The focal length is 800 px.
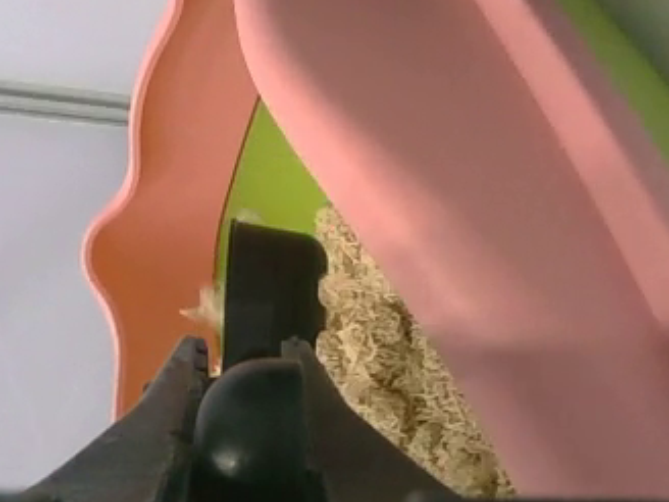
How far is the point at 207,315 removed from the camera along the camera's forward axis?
439 mm

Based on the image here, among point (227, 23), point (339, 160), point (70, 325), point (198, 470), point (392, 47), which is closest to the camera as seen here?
point (198, 470)

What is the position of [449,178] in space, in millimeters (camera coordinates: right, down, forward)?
(24, -15, 169)

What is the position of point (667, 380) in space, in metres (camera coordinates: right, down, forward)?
(0.059, 0.023, 0.148)

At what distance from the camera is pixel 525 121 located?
7.38 inches

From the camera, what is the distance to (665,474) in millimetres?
138

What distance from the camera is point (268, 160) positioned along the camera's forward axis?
0.427m

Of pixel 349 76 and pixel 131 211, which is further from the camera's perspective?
pixel 131 211

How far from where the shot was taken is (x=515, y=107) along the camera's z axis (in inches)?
7.49

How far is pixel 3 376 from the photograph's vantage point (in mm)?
827

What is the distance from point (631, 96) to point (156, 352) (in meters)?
0.268

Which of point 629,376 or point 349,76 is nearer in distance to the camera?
point 629,376

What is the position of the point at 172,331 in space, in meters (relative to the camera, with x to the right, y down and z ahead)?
(-0.086, 0.043, 0.415)

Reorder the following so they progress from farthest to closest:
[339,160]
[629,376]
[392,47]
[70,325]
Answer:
1. [70,325]
2. [392,47]
3. [339,160]
4. [629,376]

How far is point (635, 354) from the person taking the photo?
0.150 m

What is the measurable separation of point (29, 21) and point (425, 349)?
0.593 m

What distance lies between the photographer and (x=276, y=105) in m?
0.192

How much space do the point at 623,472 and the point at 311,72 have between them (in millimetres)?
108

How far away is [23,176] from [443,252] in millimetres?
831

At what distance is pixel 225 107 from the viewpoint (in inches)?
15.33

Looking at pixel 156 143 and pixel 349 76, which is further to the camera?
pixel 156 143

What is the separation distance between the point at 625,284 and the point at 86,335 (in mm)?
798

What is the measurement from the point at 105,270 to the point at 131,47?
0.490 meters
